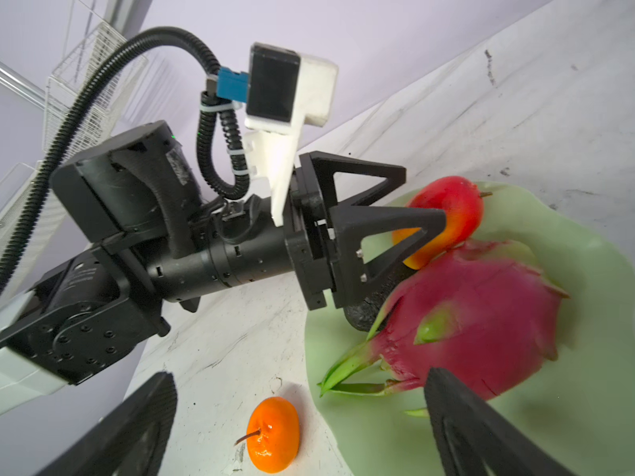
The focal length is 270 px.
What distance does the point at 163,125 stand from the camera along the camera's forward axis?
0.15 meters

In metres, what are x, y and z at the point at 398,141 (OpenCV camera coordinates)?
(0.120, -0.138, 0.410)

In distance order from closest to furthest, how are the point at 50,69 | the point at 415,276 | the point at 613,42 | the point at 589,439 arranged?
the point at 589,439 → the point at 415,276 → the point at 613,42 → the point at 50,69

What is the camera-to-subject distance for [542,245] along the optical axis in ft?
0.62

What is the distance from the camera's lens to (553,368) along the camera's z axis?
0.18 metres

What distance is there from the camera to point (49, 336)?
0.16 m

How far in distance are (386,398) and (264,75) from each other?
9.43 inches

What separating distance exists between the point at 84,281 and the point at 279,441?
0.23 m

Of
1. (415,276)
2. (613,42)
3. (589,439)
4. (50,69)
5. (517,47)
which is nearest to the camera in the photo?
(589,439)

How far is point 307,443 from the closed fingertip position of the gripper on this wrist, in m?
0.25

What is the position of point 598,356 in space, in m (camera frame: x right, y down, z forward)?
(0.147, 0.058, 0.154)

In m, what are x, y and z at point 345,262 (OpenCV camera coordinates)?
(0.016, 0.013, 0.161)

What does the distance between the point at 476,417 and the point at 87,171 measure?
0.19 meters

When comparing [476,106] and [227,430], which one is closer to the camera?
[476,106]

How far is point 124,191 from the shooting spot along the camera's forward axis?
0.14 meters

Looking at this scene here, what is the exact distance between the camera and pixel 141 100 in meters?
0.59

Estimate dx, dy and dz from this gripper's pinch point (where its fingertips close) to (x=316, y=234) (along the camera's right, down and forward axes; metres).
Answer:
(0.007, -0.050, 0.085)

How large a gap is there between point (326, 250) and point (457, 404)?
10.2 centimetres

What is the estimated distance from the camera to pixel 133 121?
0.66m

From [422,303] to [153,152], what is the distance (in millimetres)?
191

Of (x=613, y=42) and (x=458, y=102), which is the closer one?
(x=613, y=42)

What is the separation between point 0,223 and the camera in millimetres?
541

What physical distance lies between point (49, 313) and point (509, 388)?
0.29 m

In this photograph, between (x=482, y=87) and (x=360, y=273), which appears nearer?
(x=360, y=273)

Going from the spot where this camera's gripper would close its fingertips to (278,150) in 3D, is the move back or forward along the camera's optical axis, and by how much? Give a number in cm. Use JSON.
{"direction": "forward", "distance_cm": 4.3}

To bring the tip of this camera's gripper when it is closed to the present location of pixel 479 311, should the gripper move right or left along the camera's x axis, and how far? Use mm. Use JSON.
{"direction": "right", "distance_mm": 104}

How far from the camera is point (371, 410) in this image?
22.4 cm
